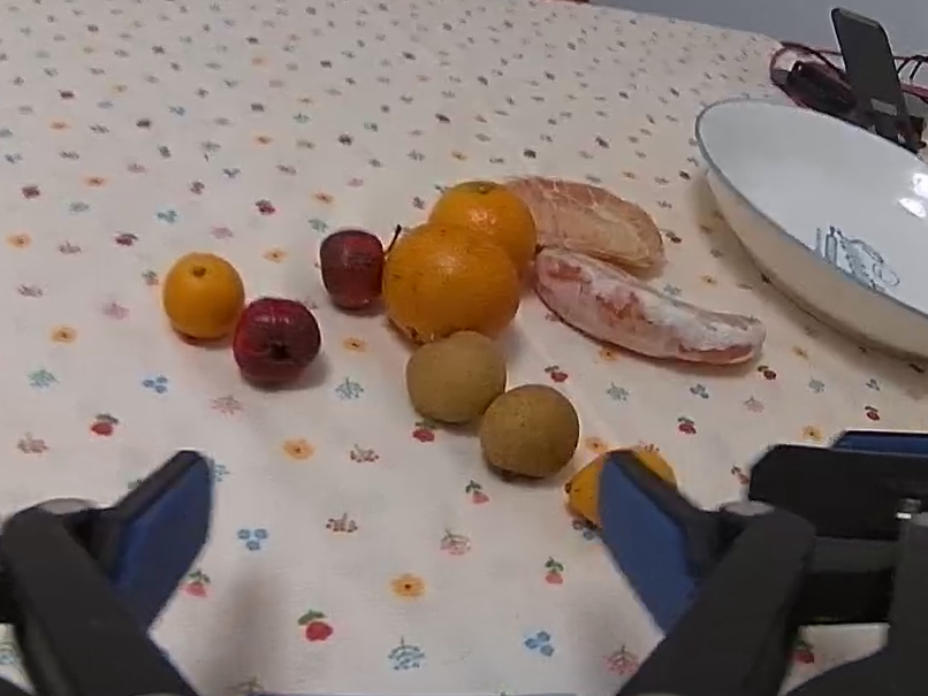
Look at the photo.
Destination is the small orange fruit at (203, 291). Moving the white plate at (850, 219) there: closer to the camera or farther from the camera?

Closer

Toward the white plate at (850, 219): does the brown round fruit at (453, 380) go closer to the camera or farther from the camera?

Farther

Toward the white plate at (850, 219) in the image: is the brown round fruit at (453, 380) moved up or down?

Up

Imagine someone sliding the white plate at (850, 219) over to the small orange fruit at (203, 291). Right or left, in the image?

Left

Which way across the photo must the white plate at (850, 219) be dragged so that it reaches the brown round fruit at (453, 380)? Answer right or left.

Left

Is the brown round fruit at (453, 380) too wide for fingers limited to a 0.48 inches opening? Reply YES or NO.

YES

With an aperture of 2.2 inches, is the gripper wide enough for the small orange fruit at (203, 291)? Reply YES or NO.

YES

